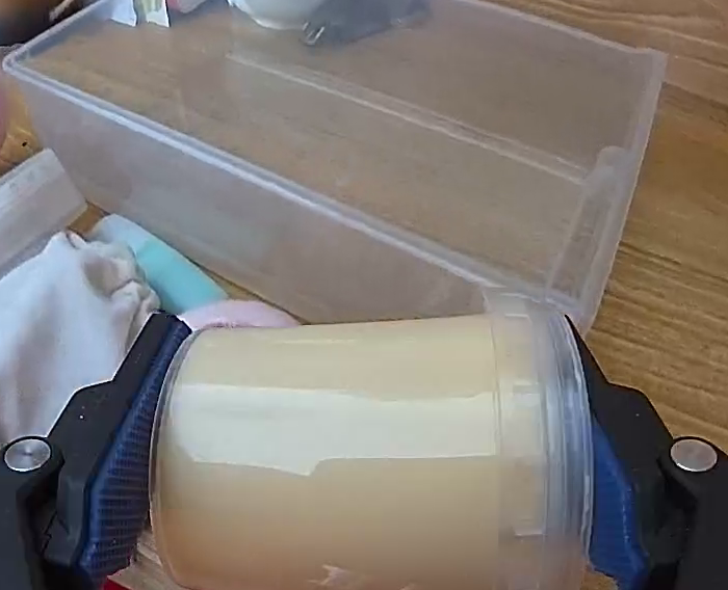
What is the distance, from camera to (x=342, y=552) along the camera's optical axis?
0.288 feet

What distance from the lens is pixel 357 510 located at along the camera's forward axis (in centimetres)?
8.7

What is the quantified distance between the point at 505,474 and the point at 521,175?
25.2 cm

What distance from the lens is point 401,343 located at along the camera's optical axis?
0.330 feet

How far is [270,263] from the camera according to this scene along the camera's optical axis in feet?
0.77

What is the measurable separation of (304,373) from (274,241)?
0.421 ft

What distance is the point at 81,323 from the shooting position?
19.4cm

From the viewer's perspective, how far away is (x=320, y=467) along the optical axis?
0.09 metres

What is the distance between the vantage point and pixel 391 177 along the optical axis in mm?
309

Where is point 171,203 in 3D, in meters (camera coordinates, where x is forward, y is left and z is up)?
(0.241, 0.075, 0.034)

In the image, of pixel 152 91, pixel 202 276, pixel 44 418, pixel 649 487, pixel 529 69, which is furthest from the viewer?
pixel 152 91

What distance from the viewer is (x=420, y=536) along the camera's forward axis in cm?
8.5

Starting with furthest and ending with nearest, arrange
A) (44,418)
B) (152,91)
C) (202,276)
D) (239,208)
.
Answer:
(152,91), (202,276), (239,208), (44,418)

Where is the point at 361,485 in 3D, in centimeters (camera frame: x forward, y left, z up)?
(8.8, 0.0, -2.7)

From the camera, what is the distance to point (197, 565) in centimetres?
9.7

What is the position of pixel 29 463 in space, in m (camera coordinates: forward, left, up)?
(0.076, 0.044, -0.025)

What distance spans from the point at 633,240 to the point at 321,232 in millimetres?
170

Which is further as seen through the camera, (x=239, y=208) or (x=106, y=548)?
(x=239, y=208)

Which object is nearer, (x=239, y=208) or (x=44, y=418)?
(x=44, y=418)

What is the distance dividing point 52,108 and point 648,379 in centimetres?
26.9

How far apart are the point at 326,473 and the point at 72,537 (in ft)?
0.12

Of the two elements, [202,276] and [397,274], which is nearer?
[397,274]
